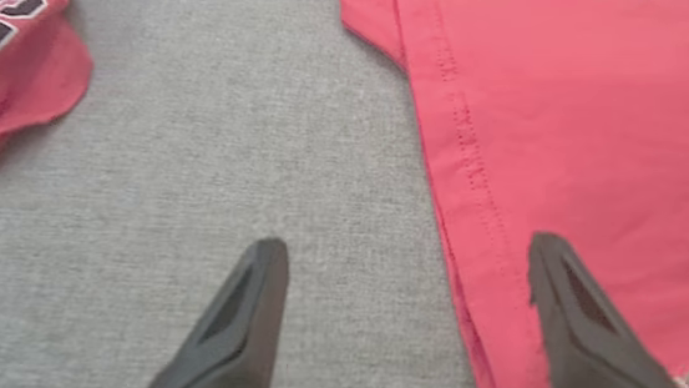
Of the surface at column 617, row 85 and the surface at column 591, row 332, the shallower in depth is the surface at column 591, row 332.
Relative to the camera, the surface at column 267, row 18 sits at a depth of 26.4 cm.
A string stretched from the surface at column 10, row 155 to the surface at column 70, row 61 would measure 4.2 cm.
